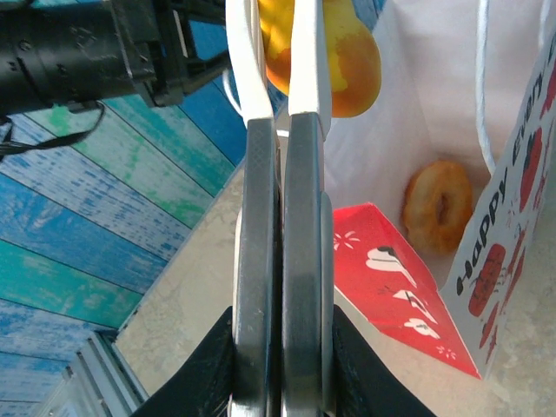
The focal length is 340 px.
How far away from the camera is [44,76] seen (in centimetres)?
19.0

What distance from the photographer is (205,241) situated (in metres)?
0.61

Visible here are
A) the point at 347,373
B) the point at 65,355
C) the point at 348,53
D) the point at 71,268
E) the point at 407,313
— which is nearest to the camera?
the point at 347,373

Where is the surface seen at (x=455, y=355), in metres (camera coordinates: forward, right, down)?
(0.322, 0.170, 0.143)

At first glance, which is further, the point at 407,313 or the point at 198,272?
the point at 198,272

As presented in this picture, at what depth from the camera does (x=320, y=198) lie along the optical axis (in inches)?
3.18

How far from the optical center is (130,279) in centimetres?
65.0

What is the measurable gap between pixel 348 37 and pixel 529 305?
0.35m

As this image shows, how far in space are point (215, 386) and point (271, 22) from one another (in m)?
0.11

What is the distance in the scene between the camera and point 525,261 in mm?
357

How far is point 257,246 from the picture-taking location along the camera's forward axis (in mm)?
80

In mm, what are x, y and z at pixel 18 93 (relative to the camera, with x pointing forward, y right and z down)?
(191, -147, -64)

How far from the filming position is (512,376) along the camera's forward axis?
12.45 inches

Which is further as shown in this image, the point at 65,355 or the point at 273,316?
the point at 65,355

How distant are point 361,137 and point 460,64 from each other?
0.10m

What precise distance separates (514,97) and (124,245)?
604mm

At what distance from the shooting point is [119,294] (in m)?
0.64
